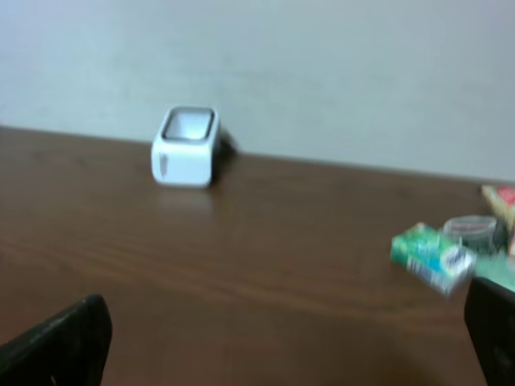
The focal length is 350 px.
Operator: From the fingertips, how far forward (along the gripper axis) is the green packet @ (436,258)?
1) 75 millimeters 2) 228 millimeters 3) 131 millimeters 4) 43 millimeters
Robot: 2) 228 millimeters
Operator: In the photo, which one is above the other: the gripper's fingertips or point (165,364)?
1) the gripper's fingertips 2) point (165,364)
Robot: 1) the gripper's fingertips
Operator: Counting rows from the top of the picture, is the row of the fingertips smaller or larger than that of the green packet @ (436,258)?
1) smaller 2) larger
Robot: 2) larger
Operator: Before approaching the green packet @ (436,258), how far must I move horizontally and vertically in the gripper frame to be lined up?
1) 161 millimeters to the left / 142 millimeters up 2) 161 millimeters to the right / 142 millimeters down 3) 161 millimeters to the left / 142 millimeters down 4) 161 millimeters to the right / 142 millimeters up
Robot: 2) 161 millimeters to the right / 142 millimeters down
